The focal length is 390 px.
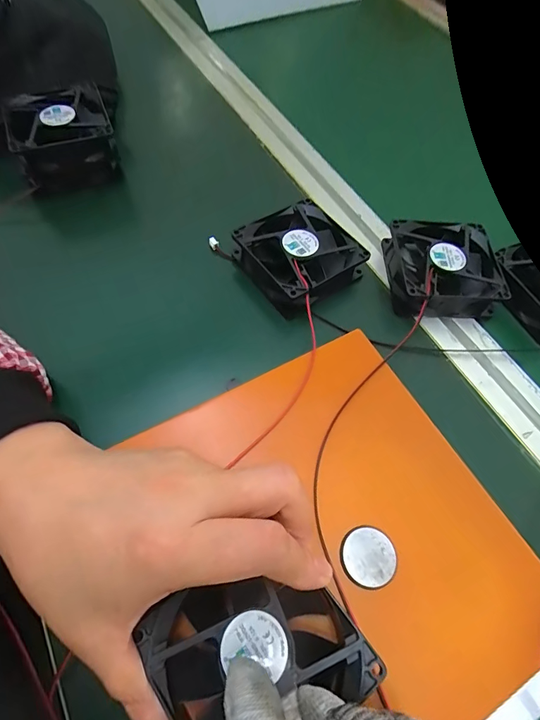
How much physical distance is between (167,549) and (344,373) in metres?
0.15

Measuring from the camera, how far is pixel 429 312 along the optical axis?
0.30m

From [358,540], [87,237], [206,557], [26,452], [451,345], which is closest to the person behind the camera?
[206,557]

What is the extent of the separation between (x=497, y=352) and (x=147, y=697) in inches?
11.57

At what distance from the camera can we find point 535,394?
0.28 metres

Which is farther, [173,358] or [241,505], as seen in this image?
[173,358]

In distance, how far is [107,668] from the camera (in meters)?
0.16

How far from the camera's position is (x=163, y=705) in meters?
0.16

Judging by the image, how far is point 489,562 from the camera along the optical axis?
0.697 ft

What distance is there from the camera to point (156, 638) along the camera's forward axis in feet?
0.55

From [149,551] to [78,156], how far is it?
324 mm

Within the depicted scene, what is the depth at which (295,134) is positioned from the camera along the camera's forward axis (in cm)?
41.1

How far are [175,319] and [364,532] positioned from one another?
404mm

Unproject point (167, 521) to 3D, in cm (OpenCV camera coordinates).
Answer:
(-3.9, 6.2, 14.9)

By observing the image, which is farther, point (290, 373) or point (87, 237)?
point (87, 237)

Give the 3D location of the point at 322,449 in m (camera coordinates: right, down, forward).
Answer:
(0.031, 0.052, 0.229)

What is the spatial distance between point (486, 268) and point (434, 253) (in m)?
0.05

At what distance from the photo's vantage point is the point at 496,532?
0.22m

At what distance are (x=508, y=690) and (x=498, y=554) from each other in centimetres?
5.9

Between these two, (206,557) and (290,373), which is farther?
(290,373)

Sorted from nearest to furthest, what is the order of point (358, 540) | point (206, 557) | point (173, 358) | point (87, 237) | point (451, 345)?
point (206, 557), point (358, 540), point (451, 345), point (87, 237), point (173, 358)

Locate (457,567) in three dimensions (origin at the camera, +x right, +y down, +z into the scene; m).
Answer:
(0.102, 0.113, 0.213)

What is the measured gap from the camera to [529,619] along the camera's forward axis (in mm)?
196
